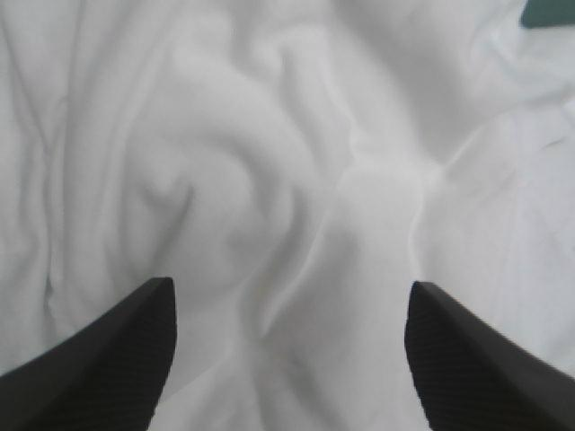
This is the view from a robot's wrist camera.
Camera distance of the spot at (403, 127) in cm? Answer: 17.6 cm
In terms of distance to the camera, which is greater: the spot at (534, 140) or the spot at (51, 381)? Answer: The spot at (534, 140)
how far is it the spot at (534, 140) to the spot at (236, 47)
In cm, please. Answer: 12.4 cm
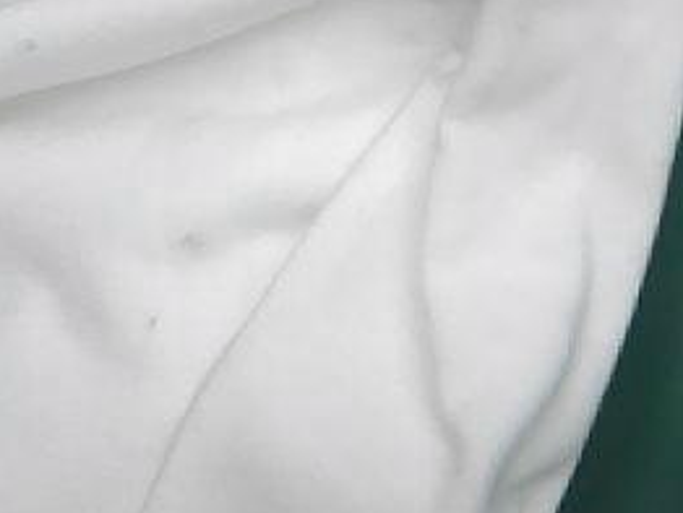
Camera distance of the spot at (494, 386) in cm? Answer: 19.2 cm
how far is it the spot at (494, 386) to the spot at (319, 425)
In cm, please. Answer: 3.0 cm
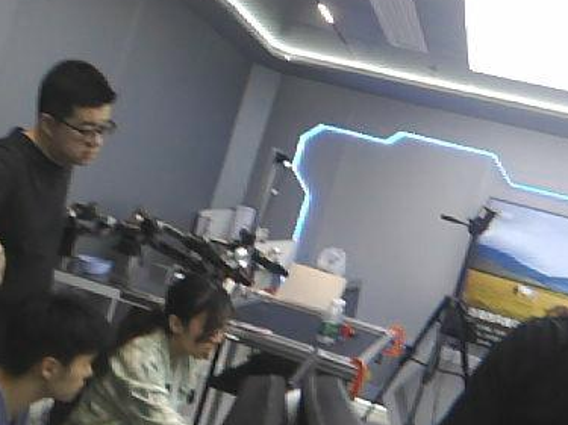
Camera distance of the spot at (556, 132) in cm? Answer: 412.3 cm
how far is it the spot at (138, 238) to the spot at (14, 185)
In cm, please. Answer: 57.8 cm
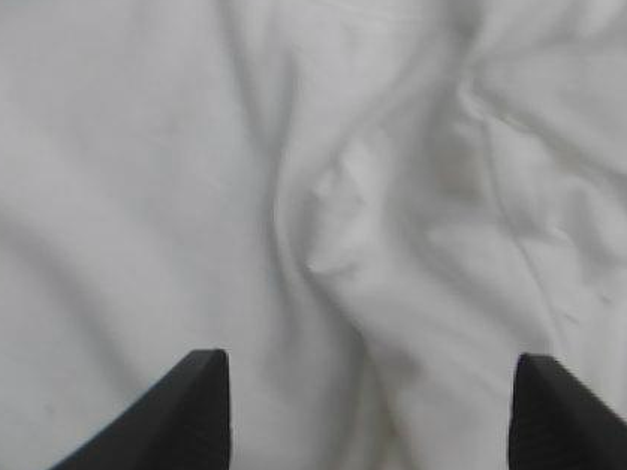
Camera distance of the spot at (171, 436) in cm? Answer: 9.3 cm
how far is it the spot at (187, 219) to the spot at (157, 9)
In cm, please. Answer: 6.6 cm
